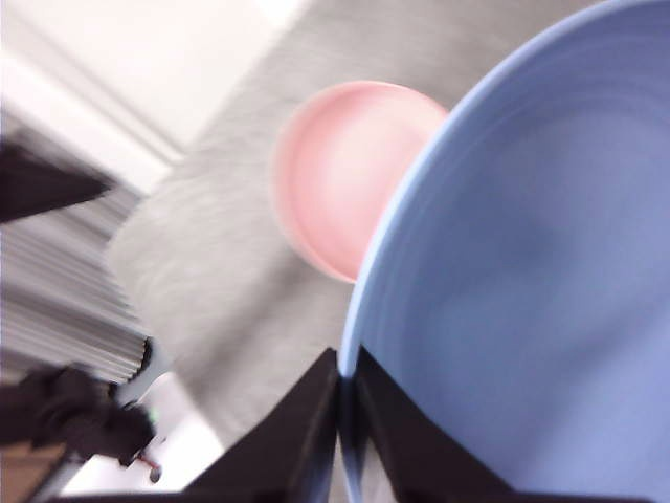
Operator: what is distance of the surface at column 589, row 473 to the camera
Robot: 18.5 centimeters.
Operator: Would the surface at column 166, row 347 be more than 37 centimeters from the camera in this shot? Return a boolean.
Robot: True
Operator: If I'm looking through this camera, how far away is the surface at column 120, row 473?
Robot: 56.4 centimeters.
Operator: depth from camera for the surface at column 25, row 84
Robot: 126.4 centimeters.
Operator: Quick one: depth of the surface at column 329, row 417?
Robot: 9.7 centimeters.
